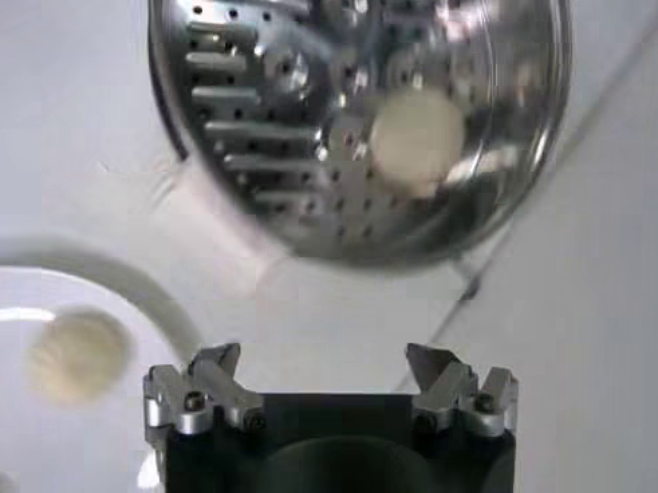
Prompt: Kindly provide the distance between the spot at x=382, y=197 and the spot at x=156, y=279. Give it in millimeters. Roughly is fine.
Response: 243

Prompt: How much distance separates the camera from the spot at x=300, y=227? Give it in millimeters. Roughly is fine.
Response: 343

Prompt: camera to the spot at x=284, y=347 distance pls
Give it in millimeters. Roughly is fine.
Response: 493

Prompt: Work out how far the spot at x=232, y=331 is from the camera's viewpoint. Give it in millimeters. Roughly is fine.
Response: 469

Prompt: Measure the straight-line distance from the spot at x=232, y=331 to the spot at x=56, y=268. Give it in millimeters. Roughly is fine.
Response: 183

Prompt: Tell me the distance from the camera to the spot at x=382, y=197. Give it in millimeters. Roughly is fine.
Response: 363

Prompt: dist the spot at x=244, y=142 to the spot at x=300, y=227? Give it in millimeters. Roughly is fine.
Response: 77

